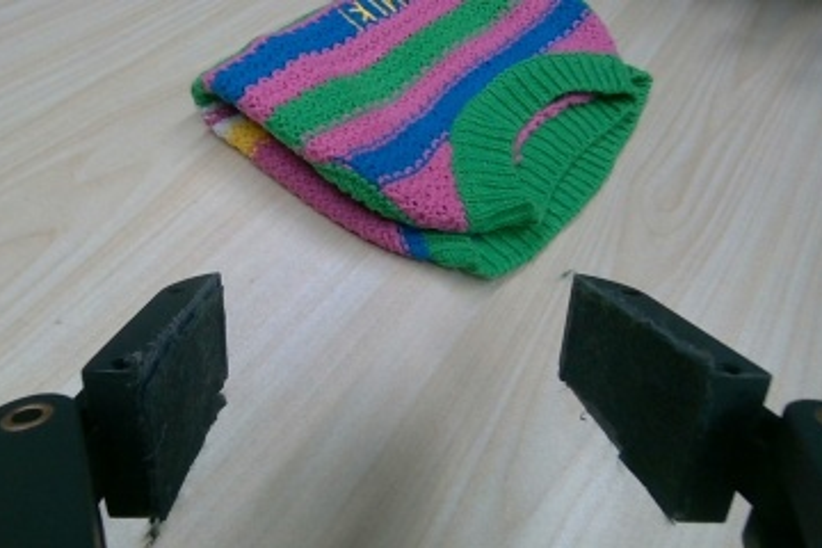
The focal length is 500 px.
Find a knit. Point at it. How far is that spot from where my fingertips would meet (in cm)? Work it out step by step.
Where the fingertips would meet: at (394, 307), depth ≈ 11.4 cm
Knit: at (437, 115), depth ≈ 18.6 cm
Ahead = object depth − fingertip depth = 18.6 − 11.4 = 7.2 cm
Right of the fingertips ≈ 2.2 cm
Down from the fingertips ≈ -6.7 cm
Total distance = √(ahead² + right² + down²) = √(7.2² + 2.2² + (-6.7)²) = 10.1 cm
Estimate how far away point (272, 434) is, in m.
0.138
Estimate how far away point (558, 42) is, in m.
0.214
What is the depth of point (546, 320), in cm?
16.2
